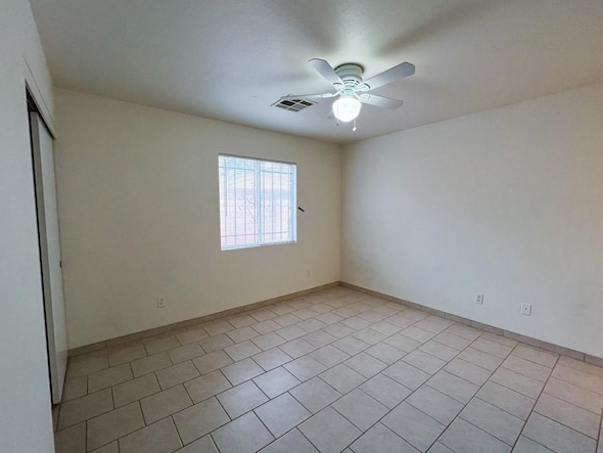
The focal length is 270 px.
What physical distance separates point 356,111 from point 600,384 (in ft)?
9.54

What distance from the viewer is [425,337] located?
2957 millimetres

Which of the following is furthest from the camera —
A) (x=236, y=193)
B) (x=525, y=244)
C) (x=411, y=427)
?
(x=236, y=193)

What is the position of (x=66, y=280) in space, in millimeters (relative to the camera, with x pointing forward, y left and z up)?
(2471, 2157, -500)

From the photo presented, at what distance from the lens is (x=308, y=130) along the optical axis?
375 cm

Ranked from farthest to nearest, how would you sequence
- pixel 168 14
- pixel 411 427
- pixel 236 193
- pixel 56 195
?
pixel 236 193
pixel 56 195
pixel 411 427
pixel 168 14

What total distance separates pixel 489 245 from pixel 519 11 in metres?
2.31

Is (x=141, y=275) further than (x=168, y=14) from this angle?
Yes

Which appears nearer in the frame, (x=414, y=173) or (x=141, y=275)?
(x=141, y=275)

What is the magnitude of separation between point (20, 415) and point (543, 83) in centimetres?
384

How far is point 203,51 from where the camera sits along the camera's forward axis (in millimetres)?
1831

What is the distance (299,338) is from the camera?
115 inches

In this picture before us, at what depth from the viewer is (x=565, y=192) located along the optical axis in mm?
2591

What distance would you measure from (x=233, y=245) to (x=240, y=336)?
1.17m

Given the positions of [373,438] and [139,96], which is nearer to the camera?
[373,438]

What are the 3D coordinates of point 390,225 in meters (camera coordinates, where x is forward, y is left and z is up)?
(4.04, -1.32, 0.01)

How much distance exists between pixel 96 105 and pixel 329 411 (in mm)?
3297

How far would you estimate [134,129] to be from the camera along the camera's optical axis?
2.77 m

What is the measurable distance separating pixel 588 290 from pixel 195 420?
11.3ft

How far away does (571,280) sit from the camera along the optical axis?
2.58 m

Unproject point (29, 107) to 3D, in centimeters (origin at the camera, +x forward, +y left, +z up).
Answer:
(168, 170, 74)

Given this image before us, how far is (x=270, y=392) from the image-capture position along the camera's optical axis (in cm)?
207

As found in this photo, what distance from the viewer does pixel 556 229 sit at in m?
2.65
